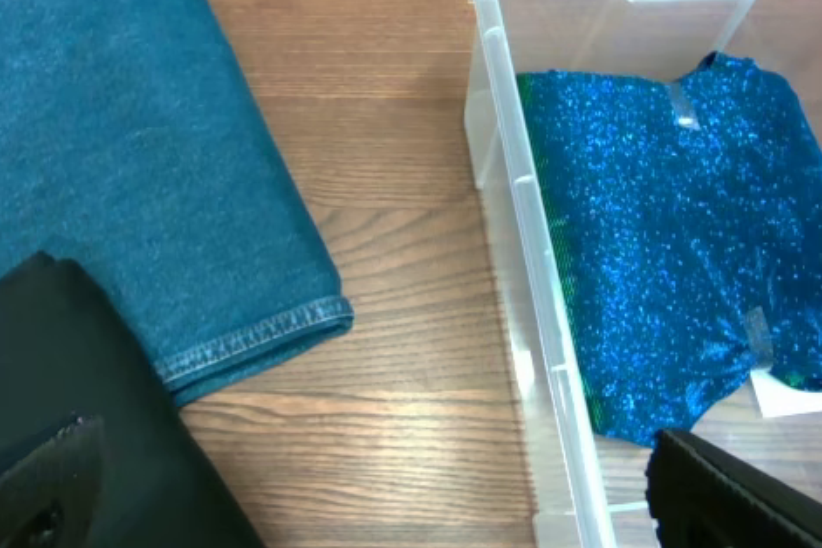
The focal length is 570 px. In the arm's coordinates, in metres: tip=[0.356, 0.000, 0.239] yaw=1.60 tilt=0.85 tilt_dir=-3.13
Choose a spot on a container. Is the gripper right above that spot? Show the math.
Container: at (594, 2)
Going straight down, the gripper lands at: (360, 470)
Offset right in the image ≈ 0.136 m
Offset up in the image ≈ 0.263 m
Image right, in the arm's axes = (cos(yaw), sin(yaw)) = (cos(1.60), sin(1.60)) = (-0.029, 1.000)
Image up, in the arm's axes = (-sin(yaw), cos(yaw)) = (-1.000, -0.029)
Move = offset right × image right + offset up × image up = 0.136 × (-0.029, 1.000) + 0.263 × (-1.000, -0.029) = (-0.267, 0.128) m
New position = tip + move = (0.356, 0.000) + (-0.267, 0.128) = (0.089, 0.128) m
Distance to move = √((-0.267)² + 0.128²) = 0.296 m
Lined up (within 0.02 m)? 0.296 ≥ 0.02, so no
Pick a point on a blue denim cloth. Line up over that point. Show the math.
Blue denim cloth: at (63, 138)
Going straight down, the gripper lands at: (360, 470)
Offset right in the image ≈ -0.182 m
Offset up in the image ≈ 0.181 m
Image right, in the arm's axes = (cos(yaw), sin(yaw)) = (cos(1.60), sin(1.60)) = (-0.029, 1.000)
Image up, in the arm's axes = (-sin(yaw), cos(yaw)) = (-1.000, -0.029)
Move = offset right × image right + offset up × image up = -0.182 × (-0.029, 1.000) + 0.181 × (-1.000, -0.029) = (-0.176, -0.187) m
New position = tip + move = (0.356, 0.000) + (-0.176, -0.187) = (0.180, -0.187) m
Distance to move = √((-0.176)² + (-0.187)²) = 0.257 m
Lined up to begin with (within 0.02 m)? 0.257 ≥ 0.02, so no
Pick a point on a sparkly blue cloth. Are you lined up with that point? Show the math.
Sparkly blue cloth: at (726, 280)
Going straight down, the gripper lands at: (360, 470)
Offset right in the image ≈ 0.212 m
Offset up in the image ≈ 0.105 m
Image right, in the arm's axes = (cos(yaw), sin(yaw)) = (cos(1.60), sin(1.60)) = (-0.029, 1.000)
Image up, in the arm's axes = (-sin(yaw), cos(yaw)) = (-1.000, -0.029)
Move = offset right × image right + offset up × image up = 0.212 × (-0.029, 1.000) + 0.105 × (-1.000, -0.029) = (-0.111, 0.209) m
New position = tip + move = (0.356, 0.000) + (-0.111, 0.209) = (0.245, 0.209) m
Distance to move = √((-0.111)² + 0.209²) = 0.237 m
Lined up (within 0.02 m)? 0.237 ≥ 0.02, so no
